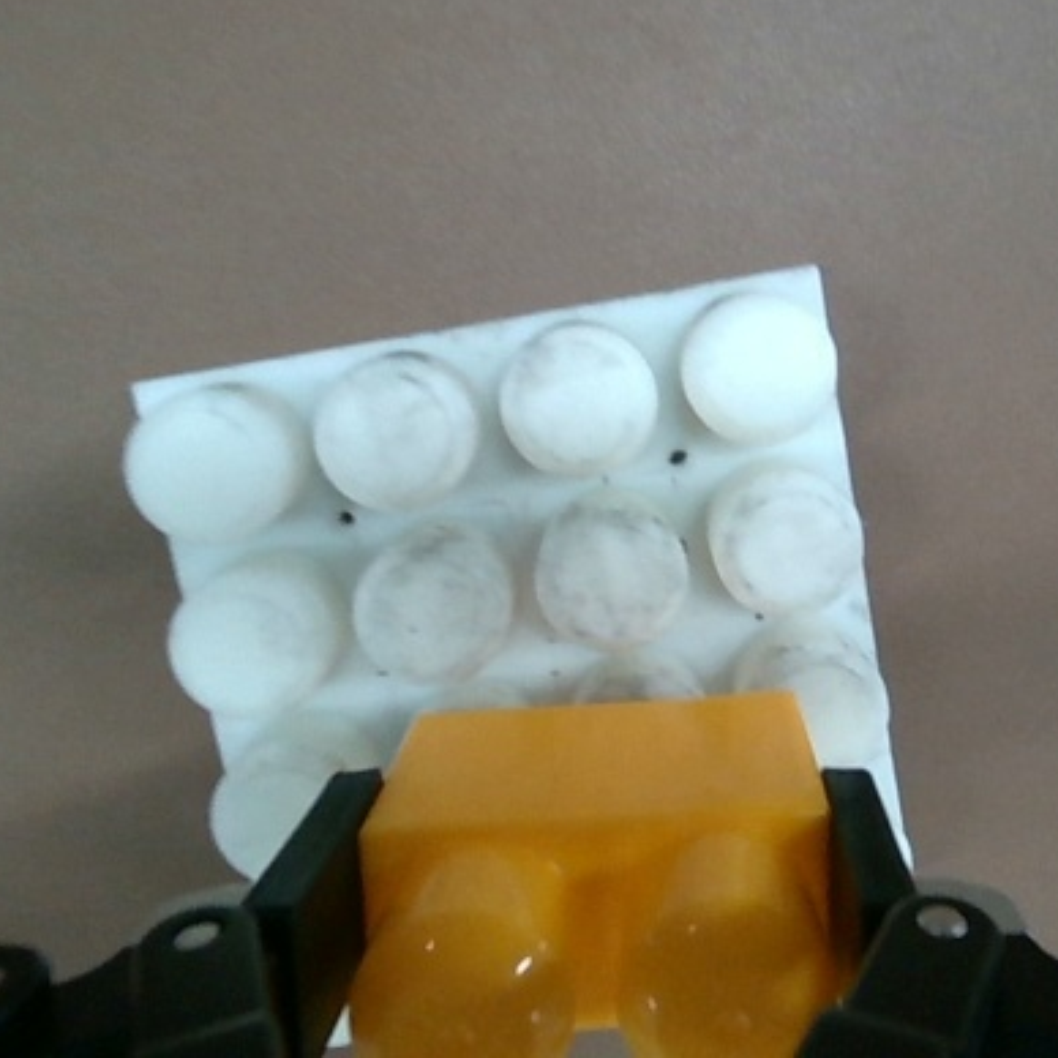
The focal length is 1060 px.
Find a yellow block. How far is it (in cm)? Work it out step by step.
Location: (598, 865)
Edge pixels: (364, 875), (827, 875)
Apparent size = 827 - 364 = 463 px
Actual size ≈ 5.9 cm
Depth = focal length * actual size / apparent size = 1060 * 5.9 / 463 = 13.5 cm
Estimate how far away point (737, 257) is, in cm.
20.4
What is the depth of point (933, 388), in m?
0.209
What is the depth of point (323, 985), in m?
0.130
